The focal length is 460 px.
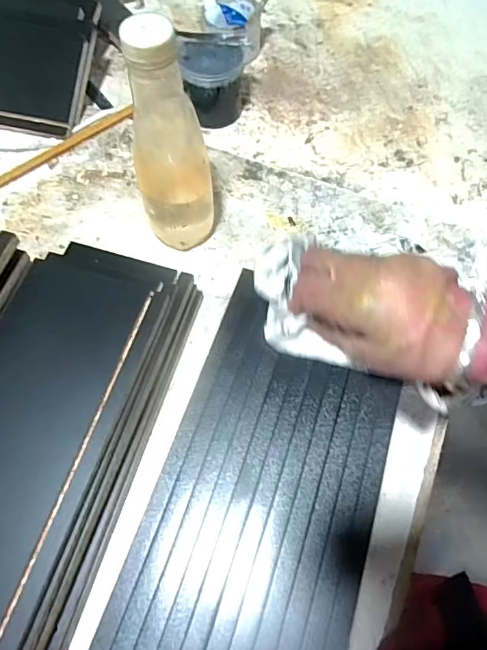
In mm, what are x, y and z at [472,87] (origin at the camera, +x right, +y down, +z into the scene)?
(335, -345, 677)

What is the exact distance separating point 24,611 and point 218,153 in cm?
50.6

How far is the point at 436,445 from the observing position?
1.413 ft

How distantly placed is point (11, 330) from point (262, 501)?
0.845 ft

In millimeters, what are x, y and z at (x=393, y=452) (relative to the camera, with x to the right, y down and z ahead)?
(139, 118, 430)

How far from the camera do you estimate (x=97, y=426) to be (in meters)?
0.362

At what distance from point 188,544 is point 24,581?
0.444ft

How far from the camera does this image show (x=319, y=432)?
11.90 inches

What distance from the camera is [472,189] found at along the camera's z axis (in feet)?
1.930

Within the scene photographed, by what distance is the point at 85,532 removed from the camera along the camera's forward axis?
35.4cm

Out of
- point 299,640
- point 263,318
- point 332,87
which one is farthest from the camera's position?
point 332,87

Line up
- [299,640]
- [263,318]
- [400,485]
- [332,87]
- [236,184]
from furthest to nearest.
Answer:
[332,87] → [236,184] → [400,485] → [263,318] → [299,640]

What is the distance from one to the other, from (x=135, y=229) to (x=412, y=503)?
0.401 meters

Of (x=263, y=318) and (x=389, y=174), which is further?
(x=389, y=174)

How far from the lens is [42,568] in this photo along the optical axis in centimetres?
32.1

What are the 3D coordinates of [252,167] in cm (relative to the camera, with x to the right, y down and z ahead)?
(1.1, -19.6, 57.9)

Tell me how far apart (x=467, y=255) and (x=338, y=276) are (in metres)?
0.313

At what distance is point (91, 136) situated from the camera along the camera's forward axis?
1.945ft

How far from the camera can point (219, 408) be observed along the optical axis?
306 mm

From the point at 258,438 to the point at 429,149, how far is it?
50.5cm

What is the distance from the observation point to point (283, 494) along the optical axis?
284 millimetres

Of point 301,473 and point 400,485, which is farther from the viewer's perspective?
point 400,485

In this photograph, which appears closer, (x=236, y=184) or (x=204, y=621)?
(x=204, y=621)
